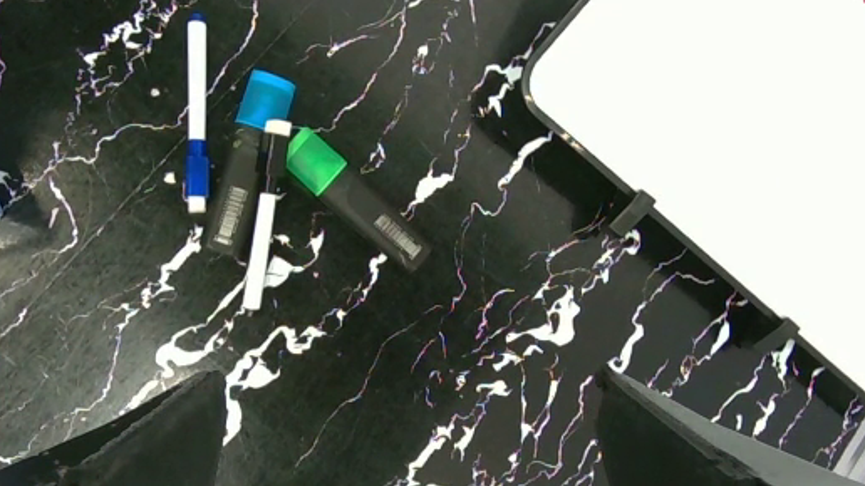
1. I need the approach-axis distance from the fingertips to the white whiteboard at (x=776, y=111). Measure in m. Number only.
0.252
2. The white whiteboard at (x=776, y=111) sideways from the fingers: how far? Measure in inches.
right by 8.6
